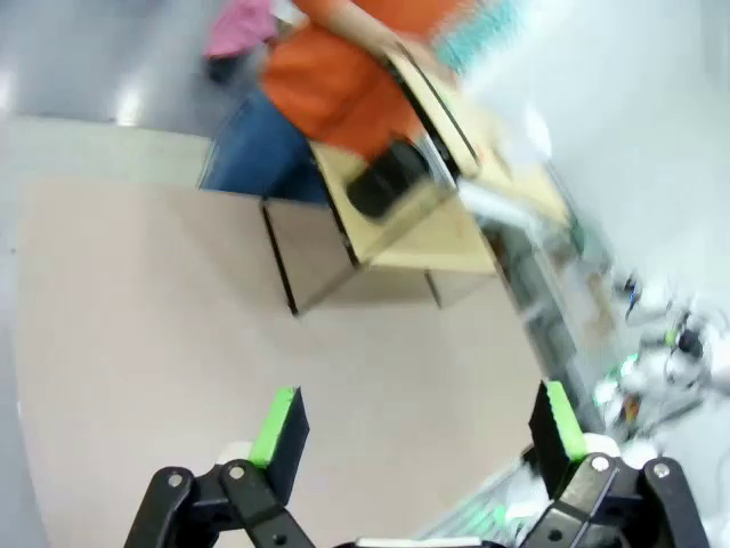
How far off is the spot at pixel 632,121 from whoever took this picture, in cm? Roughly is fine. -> 281
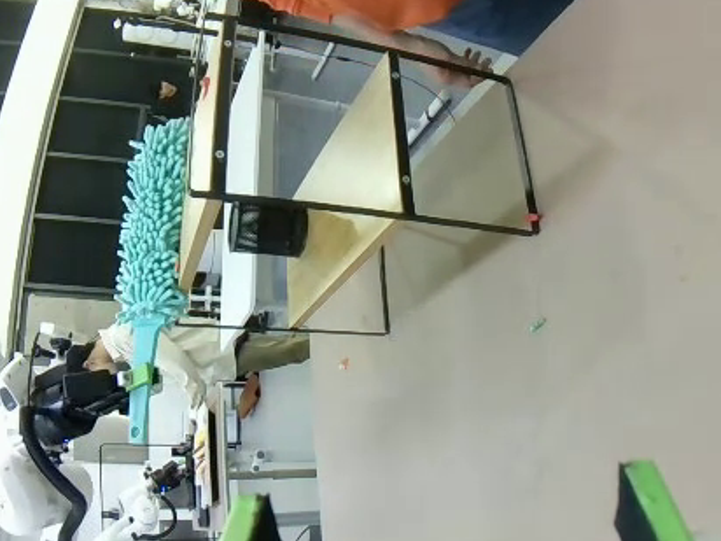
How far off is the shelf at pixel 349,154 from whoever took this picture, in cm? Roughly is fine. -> 73
